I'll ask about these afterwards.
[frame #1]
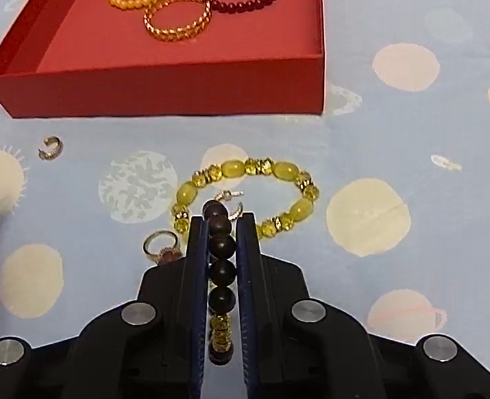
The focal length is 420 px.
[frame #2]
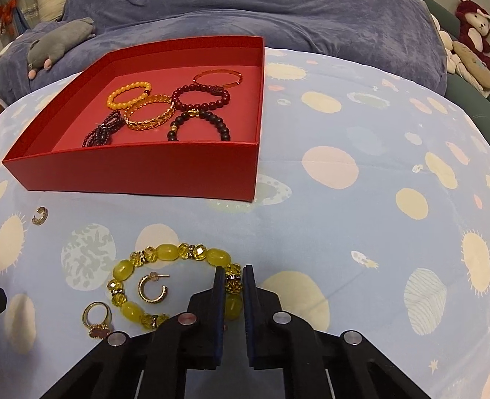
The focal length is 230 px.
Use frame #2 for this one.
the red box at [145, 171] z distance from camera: 13.3 cm
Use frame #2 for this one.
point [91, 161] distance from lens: 12.5 cm
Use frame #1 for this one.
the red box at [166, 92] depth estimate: 25.3 cm
